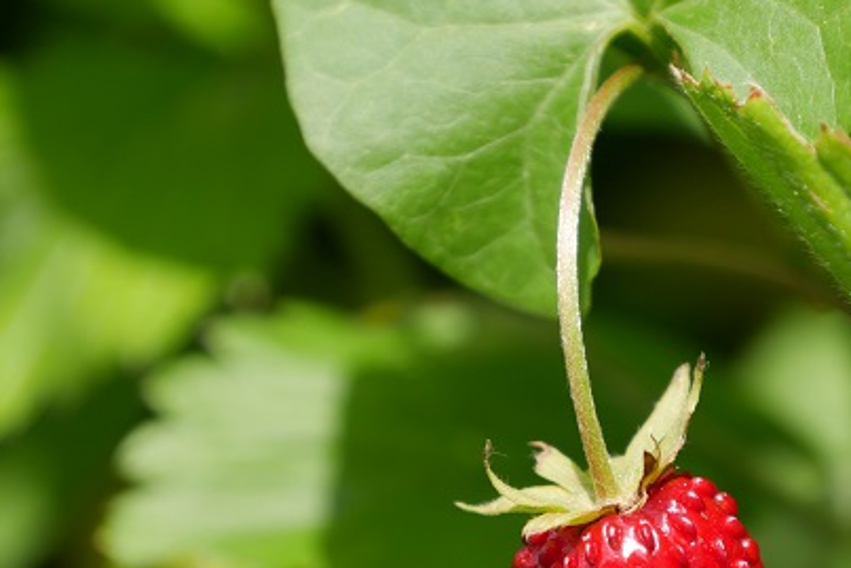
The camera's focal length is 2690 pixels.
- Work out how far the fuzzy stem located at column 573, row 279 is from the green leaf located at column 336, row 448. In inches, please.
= 2.0
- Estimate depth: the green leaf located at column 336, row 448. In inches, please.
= 6.7
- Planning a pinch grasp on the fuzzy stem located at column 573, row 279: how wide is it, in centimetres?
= 0.1
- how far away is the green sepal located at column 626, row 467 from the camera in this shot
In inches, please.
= 5.0
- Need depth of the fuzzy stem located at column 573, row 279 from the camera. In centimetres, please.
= 12.2
